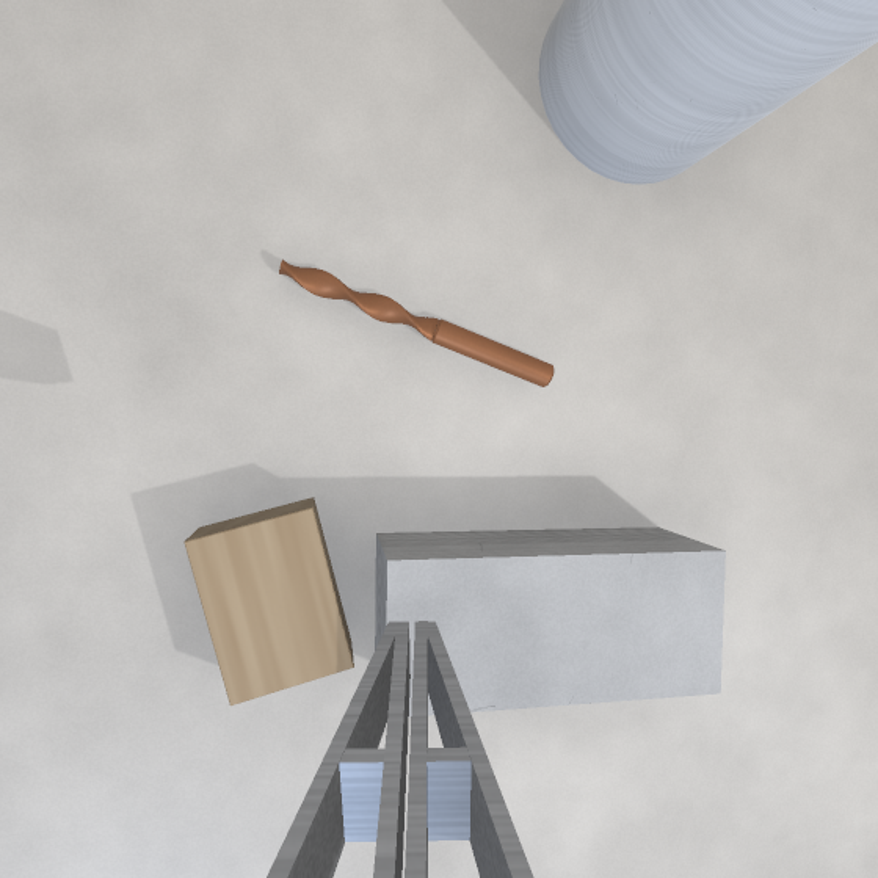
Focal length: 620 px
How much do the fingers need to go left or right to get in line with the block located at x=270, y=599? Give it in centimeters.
4.3 centimeters to the left.
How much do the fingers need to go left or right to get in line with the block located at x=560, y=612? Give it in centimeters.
4.0 centimeters to the right.
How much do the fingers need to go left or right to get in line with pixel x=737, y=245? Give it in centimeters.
11.4 centimeters to the right.
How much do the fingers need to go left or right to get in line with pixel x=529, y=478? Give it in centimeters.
3.7 centimeters to the right.
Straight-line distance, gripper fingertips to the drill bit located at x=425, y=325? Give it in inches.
4.6 inches.
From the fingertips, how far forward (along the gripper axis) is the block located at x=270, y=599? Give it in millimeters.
65 millimeters.
